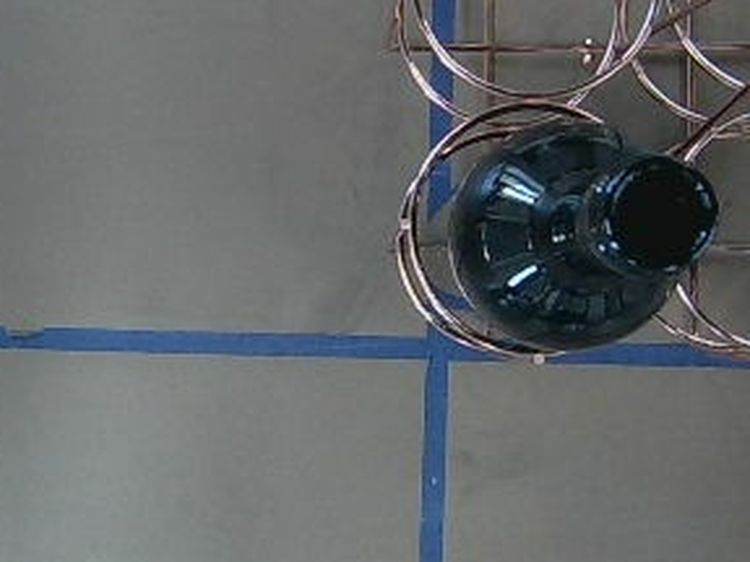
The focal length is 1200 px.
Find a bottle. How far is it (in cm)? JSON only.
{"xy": [576, 230], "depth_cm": 29.5}
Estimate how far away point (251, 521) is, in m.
0.527
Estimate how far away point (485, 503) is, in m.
0.523
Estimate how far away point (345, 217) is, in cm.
52.9
